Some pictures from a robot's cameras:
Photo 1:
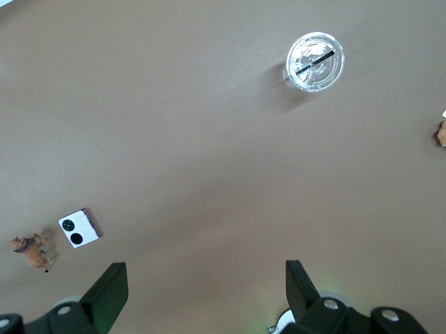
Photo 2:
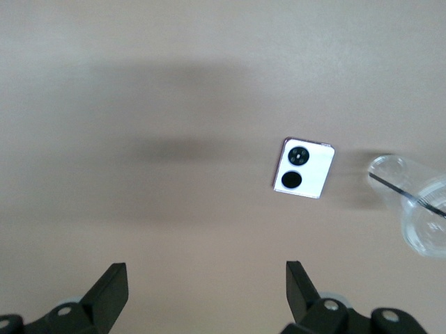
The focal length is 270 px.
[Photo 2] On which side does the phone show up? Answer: right
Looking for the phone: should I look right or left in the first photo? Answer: left
